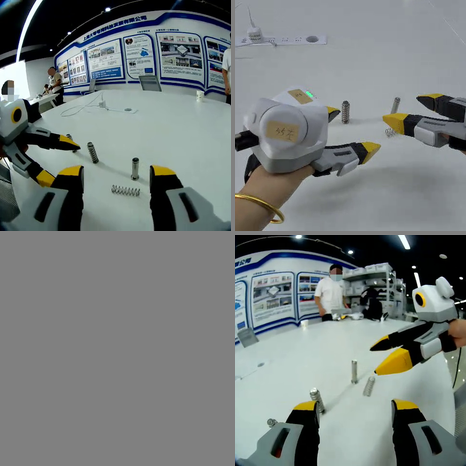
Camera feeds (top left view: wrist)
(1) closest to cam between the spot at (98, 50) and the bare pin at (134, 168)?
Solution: bare pin at (134, 168)
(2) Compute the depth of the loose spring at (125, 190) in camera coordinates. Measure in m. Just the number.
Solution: 0.15
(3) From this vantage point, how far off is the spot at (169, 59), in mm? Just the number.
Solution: 1578
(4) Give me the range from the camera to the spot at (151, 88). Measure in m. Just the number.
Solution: 1.45
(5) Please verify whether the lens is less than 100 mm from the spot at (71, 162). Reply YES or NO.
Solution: NO
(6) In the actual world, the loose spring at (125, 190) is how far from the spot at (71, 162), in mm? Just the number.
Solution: 158
